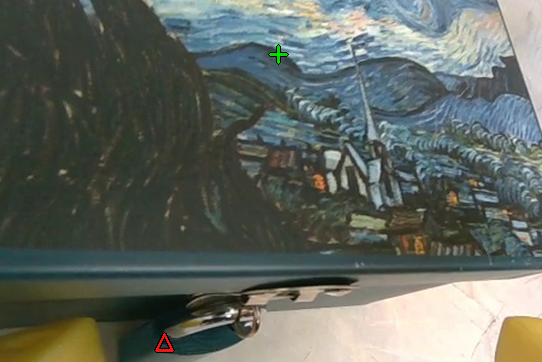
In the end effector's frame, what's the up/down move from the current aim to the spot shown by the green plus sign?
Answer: The spot shown by the green plus sign is 53 mm up.
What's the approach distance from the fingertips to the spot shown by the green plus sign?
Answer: It's 16 mm.
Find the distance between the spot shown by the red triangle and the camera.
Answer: The spot shown by the red triangle sits about 106 mm away.
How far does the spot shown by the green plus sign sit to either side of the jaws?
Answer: Approximately 4 mm left.
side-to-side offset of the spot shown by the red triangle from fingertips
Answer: I'd say 30 mm left.
